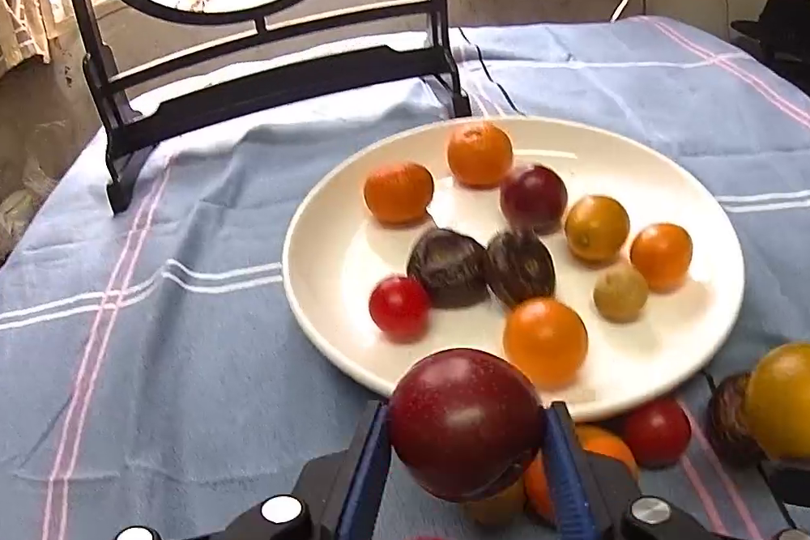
Work out which of the dark red plum and the white plate is closer to the camera.
the dark red plum
How much jaw opening does the dark red plum require? No need to be exact. Say it as you would aloud.
thirty-five millimetres
